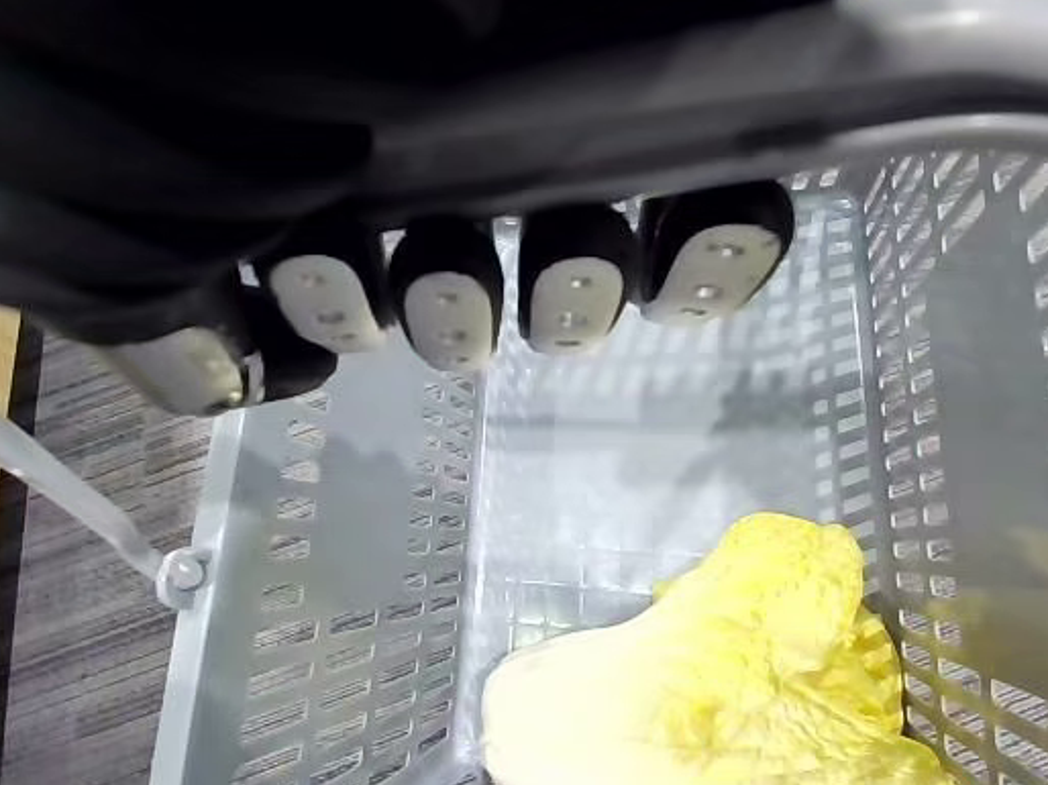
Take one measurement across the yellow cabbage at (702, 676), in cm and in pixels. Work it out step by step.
Actual span ≈ 17.1 cm
Edge pixels: (490, 676), (902, 676)
Apparent span = 902 - 490 = 412 px
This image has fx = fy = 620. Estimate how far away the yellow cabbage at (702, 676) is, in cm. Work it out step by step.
Depth = focal length * actual span / apparent span = 620 * 17.1 / 412 = 25.7 cm
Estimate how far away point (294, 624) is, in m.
0.212
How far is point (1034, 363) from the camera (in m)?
0.154
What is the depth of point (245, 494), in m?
0.195
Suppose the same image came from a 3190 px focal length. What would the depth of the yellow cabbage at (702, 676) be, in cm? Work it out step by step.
Depth = focal length * actual span / apparent span = 3190 * 17.1 / 412 = 132.4 cm
